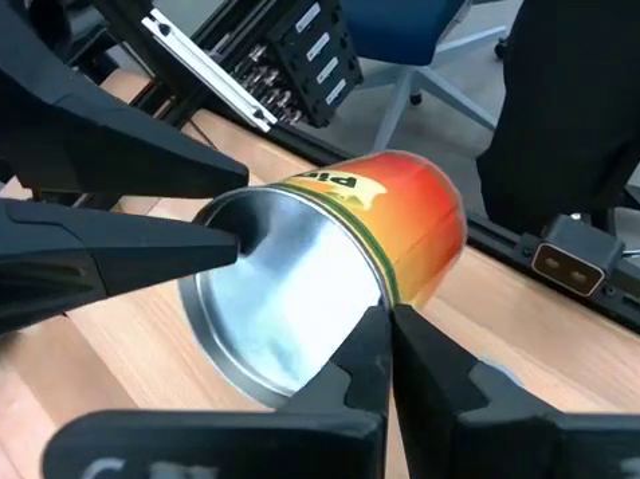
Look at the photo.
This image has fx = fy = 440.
Q: Homework: in the wrist camera image, how far above or below the gripper axis is the multicoloured label? [centimetres] Answer in JSON. Positive means down.
A: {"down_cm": -2.6}
Q: Distance of the multicoloured label from the lens? [centimetres] Answer in JSON.
A: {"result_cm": 13.2}
